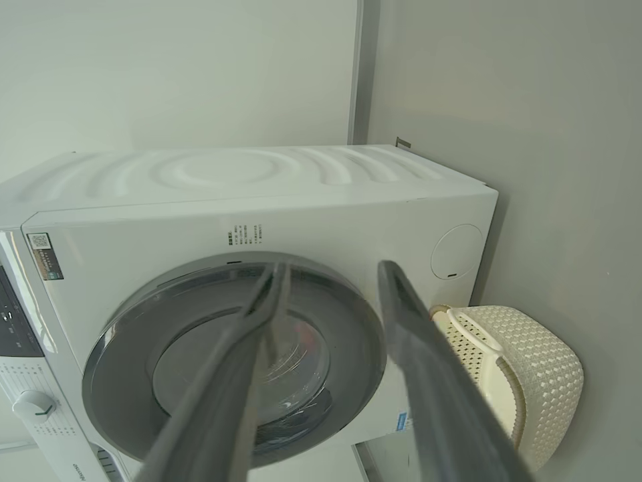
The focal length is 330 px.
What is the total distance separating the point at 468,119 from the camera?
0.606 meters

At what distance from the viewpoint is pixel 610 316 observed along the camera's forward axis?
1.182 ft

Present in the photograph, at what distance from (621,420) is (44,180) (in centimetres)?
85.5

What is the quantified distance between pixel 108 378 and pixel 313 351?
1.022 feet

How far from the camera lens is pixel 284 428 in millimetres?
594

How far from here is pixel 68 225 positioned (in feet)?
1.209

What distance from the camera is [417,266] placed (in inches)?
20.03

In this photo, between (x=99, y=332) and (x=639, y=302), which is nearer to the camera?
(x=639, y=302)

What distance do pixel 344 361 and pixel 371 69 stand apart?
836mm

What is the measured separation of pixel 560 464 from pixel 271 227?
516mm

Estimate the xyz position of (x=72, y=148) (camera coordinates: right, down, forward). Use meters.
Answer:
(-0.633, -0.236, 0.828)

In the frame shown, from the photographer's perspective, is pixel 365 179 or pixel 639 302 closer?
pixel 639 302

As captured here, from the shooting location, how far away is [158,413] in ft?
1.591

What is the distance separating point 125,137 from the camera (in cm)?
84.7

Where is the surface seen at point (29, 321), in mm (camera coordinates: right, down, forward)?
(-381, 104, 404)

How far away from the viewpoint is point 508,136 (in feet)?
1.687

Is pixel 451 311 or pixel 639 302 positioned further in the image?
pixel 451 311

